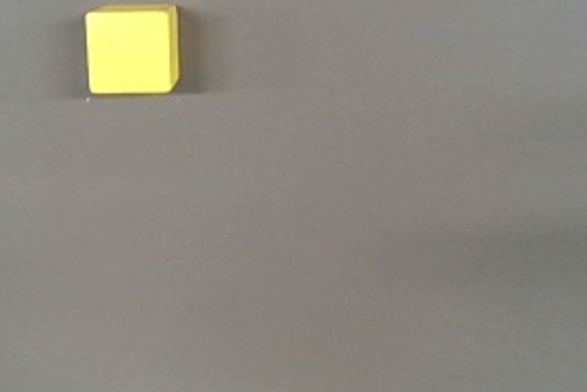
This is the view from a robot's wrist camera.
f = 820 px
### To keep a napkin apart from the yellow block at pixel (130, 49), which side of the photo, left or right, should it be placed on?
right

### If this photo were mirrored left to right, would the yellow block at pixel (130, 49) end up on the right half?
yes

